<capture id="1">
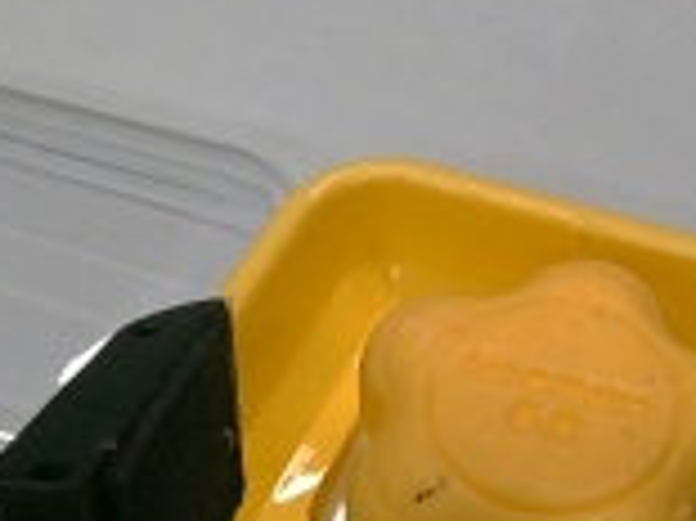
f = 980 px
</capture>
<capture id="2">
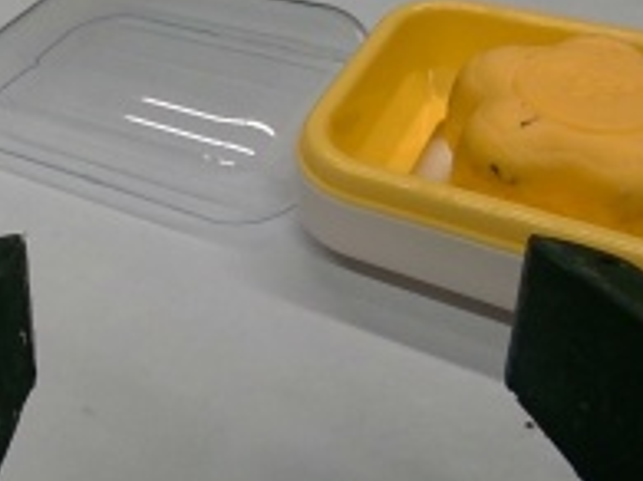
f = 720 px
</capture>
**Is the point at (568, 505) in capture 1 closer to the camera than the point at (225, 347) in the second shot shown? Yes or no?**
yes

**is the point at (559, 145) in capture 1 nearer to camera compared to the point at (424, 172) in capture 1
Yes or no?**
no

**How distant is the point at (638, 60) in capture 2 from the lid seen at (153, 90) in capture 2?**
6.1 inches

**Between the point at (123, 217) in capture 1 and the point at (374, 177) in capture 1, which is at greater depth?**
the point at (123, 217) in capture 1

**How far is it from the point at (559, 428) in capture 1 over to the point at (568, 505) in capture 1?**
0.5 inches

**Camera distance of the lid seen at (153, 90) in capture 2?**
10.2 inches

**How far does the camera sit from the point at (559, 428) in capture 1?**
5.3 inches

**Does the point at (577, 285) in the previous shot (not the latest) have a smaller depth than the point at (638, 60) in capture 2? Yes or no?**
yes

